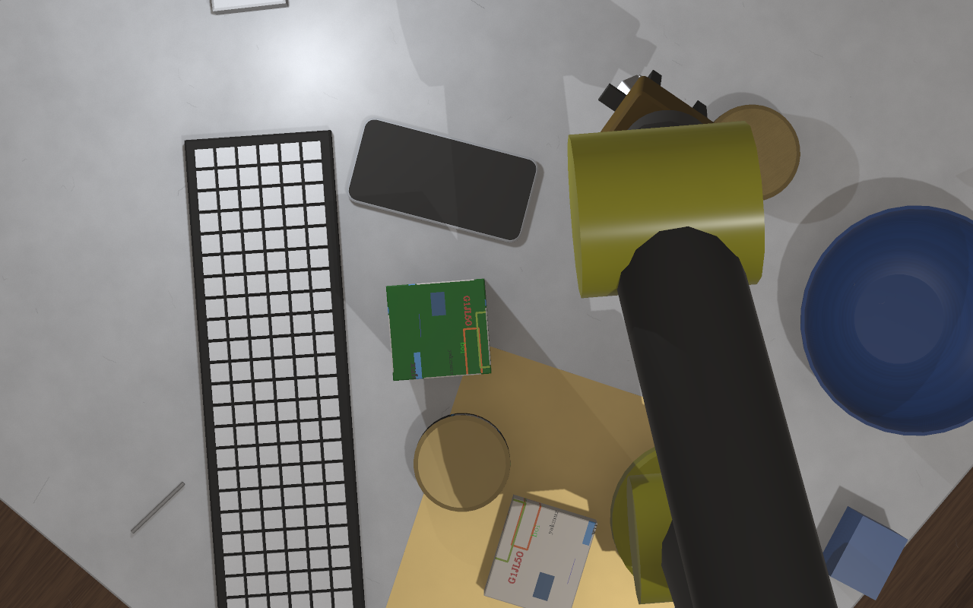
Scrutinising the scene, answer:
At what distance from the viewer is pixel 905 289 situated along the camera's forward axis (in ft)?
5.256

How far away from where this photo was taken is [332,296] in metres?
1.593

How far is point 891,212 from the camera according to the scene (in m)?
1.541

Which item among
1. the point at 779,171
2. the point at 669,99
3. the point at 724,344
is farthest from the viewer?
the point at 779,171

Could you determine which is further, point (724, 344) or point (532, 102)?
point (532, 102)

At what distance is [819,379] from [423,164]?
1.290ft

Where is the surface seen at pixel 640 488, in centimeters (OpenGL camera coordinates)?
(12.6, -15.1, -147.0)

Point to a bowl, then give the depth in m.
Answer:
(895, 321), 1.603 m

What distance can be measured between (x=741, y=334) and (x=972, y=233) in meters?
0.527

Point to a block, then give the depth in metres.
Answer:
[862, 552], 1.543 metres

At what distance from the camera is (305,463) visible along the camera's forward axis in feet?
5.233

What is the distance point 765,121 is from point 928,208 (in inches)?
6.25

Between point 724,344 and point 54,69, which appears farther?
point 54,69

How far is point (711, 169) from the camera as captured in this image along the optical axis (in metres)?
1.136

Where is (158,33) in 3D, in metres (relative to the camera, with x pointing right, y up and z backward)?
(-0.292, 0.242, -1.604)

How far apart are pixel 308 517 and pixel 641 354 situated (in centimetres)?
55.6

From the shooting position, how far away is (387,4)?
1603 mm

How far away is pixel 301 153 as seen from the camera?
5.220 ft

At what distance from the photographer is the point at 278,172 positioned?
158.8 cm
